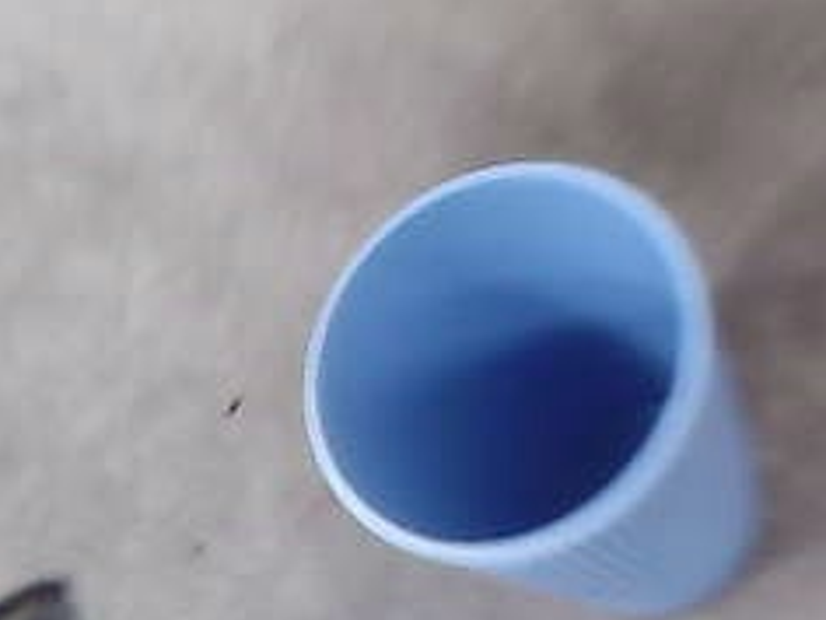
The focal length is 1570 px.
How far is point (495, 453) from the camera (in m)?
0.366
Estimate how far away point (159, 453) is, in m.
0.445
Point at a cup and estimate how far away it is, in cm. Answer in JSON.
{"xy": [526, 418], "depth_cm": 37.6}
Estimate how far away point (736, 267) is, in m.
0.412
